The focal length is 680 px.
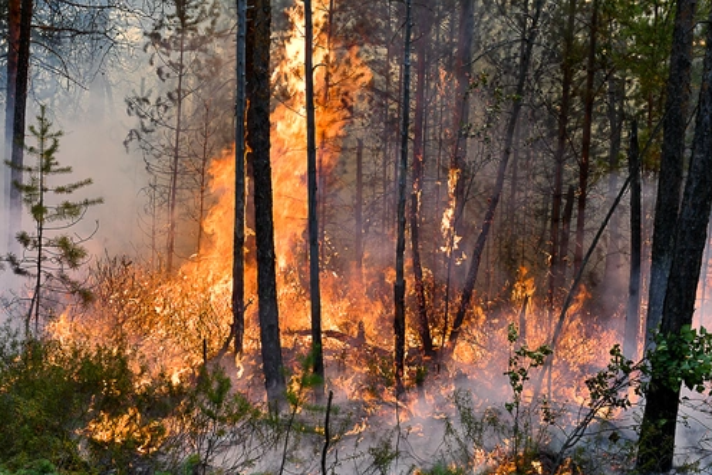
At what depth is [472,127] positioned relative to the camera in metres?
12.9

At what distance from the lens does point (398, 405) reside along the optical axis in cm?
1021

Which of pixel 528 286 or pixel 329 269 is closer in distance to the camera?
pixel 528 286

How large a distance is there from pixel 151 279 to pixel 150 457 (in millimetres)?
9220

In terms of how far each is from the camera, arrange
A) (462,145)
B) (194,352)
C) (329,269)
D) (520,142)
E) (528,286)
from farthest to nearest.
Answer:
(520,142)
(329,269)
(528,286)
(462,145)
(194,352)

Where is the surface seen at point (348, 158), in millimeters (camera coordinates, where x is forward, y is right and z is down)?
(37263, -419, -4311)

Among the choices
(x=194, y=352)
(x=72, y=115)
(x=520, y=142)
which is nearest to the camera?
(x=194, y=352)

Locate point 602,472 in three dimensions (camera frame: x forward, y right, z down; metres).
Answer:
(6.68, 2.47, 2.37)

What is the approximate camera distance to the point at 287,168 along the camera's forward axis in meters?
16.1

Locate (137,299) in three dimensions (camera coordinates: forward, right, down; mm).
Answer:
(13835, -4428, 1255)

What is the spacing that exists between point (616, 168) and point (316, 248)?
8.57 m

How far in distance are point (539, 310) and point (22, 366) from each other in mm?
13249

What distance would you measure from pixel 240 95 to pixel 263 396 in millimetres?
5002

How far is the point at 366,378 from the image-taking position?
12.0 metres

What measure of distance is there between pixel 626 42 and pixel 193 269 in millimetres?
13919

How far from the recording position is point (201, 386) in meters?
7.10

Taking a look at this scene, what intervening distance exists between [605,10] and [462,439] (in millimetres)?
9047

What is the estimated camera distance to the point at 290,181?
1660cm

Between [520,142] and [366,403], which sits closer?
[366,403]

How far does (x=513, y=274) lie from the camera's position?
868 inches

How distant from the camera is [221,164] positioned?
23322 millimetres

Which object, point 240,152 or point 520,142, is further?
point 520,142

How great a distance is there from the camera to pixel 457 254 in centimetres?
1688
